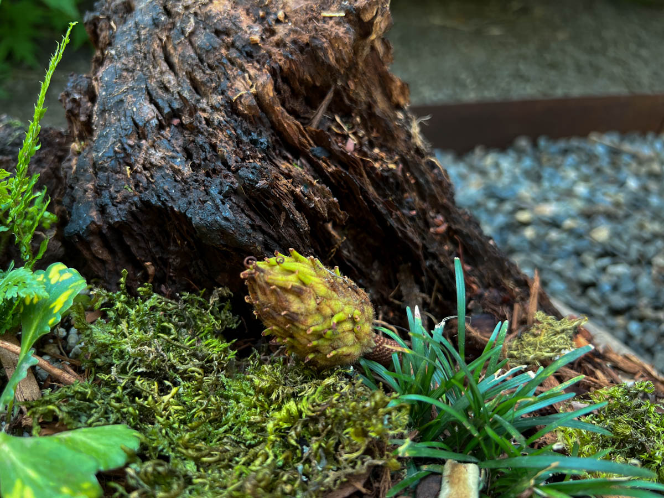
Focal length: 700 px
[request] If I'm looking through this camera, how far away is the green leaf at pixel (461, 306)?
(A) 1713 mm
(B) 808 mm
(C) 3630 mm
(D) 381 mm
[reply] (D)
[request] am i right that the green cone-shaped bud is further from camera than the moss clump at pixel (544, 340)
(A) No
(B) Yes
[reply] (A)
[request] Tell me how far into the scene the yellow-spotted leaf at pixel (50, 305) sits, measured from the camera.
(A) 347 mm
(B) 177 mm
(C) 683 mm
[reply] (A)
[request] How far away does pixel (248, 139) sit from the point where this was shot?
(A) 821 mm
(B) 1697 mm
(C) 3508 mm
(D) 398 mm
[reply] (D)
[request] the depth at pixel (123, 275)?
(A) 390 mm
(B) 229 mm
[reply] (A)
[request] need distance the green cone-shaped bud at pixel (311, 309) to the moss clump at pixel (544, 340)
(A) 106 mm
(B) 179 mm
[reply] (B)
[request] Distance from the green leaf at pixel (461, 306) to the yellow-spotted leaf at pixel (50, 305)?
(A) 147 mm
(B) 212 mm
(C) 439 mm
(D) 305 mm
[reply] (B)
